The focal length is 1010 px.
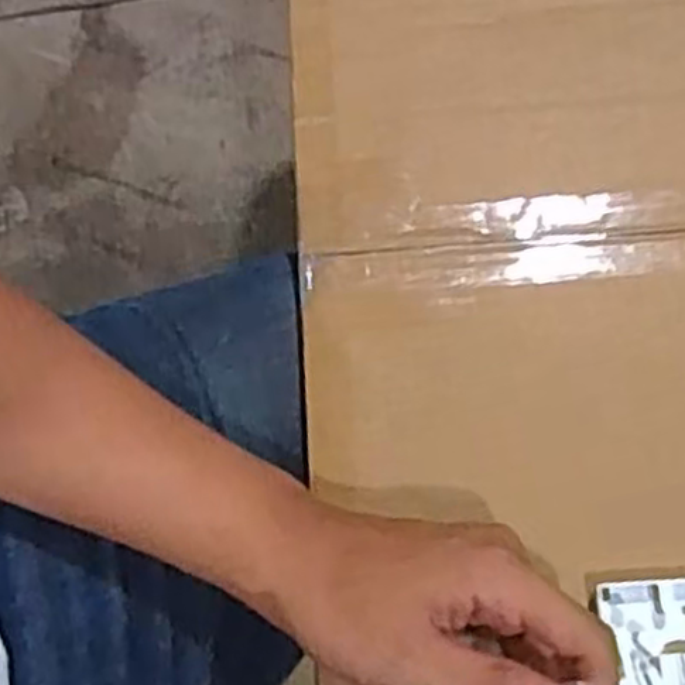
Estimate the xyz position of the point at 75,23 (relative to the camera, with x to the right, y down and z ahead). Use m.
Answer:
(-0.354, -0.433, 1.414)

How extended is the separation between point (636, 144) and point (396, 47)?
0.137 metres

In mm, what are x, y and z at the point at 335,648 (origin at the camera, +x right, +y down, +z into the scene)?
(-1, 115, 382)

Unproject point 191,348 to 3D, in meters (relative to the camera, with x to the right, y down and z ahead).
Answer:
(-0.071, 0.003, 0.501)

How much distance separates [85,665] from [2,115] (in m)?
1.123

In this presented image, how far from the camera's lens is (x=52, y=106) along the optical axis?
1390mm

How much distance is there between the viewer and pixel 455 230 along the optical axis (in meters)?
0.501

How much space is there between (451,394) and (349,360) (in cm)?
5.1

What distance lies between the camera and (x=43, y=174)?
4.466 ft

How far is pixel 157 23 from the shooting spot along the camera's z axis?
4.627 ft

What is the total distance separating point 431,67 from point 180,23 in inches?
37.91

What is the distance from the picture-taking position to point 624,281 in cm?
48.6

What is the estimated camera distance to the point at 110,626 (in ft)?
1.377

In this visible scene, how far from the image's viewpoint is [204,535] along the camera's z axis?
1.291ft

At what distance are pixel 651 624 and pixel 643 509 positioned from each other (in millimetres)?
52

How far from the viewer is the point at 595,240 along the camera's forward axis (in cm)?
49.5

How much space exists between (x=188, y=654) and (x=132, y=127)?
1.032m

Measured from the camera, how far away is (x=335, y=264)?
0.499m
